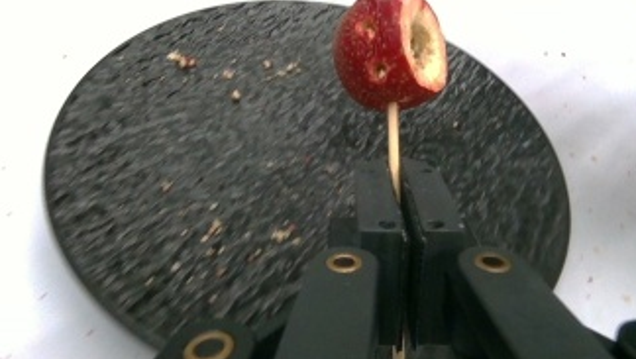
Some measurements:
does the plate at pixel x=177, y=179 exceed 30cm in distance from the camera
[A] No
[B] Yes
A
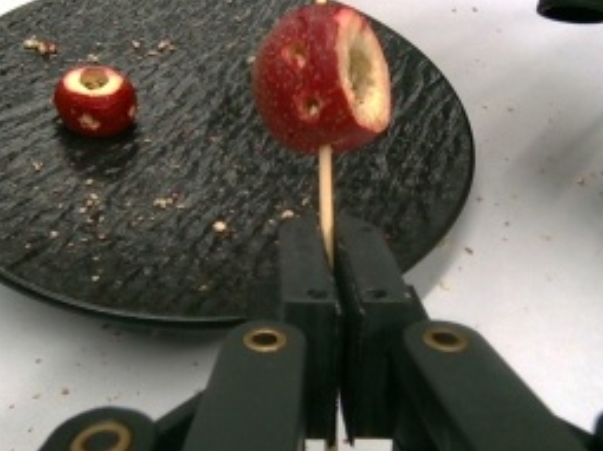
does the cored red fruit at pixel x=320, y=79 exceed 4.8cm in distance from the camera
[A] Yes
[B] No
A
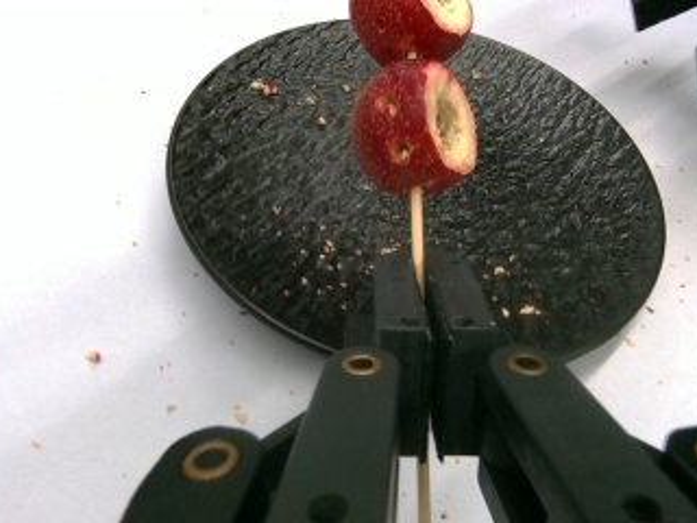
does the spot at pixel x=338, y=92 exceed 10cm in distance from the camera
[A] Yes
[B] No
A
